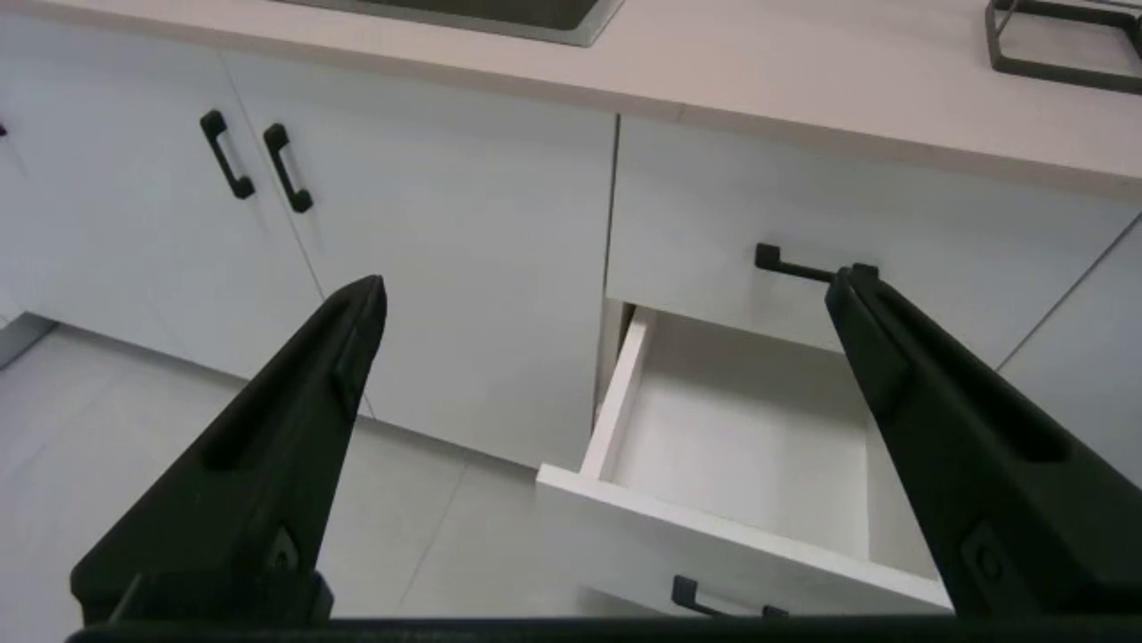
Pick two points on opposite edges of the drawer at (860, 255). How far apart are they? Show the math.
True size: about 37.5 cm
Opposite edges: (615, 212), (1065, 291)
Size in pixels = sqrt((1065 - 615)^2 + (291 - 212)^2) = 457 px
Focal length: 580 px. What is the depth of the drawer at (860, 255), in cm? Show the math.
Depth = focal length * true size / size in pixels = 580 * 37.5 / 457 = 47.6 cm
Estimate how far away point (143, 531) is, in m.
0.070
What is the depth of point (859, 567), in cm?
44.8
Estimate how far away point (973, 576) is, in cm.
8.6
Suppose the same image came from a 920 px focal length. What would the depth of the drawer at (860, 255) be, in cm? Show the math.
Depth = focal length * true size / size in pixels = 920 * 37.5 / 457 = 75.5 cm
